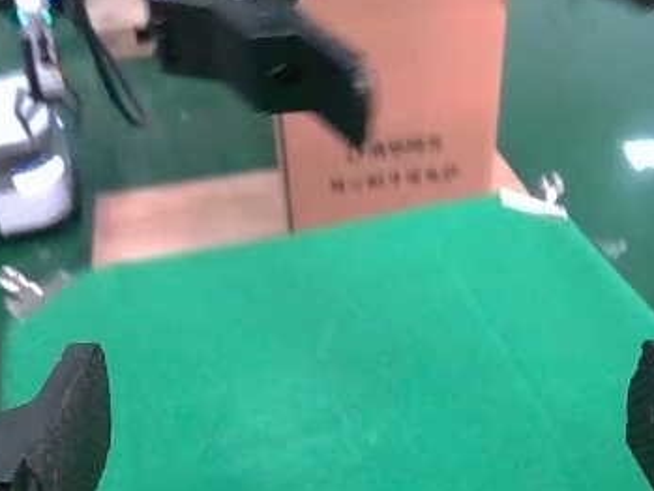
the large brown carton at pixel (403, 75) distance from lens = 147.6 cm
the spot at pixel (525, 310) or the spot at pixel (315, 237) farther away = The spot at pixel (315, 237)
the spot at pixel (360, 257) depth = 87.6 cm
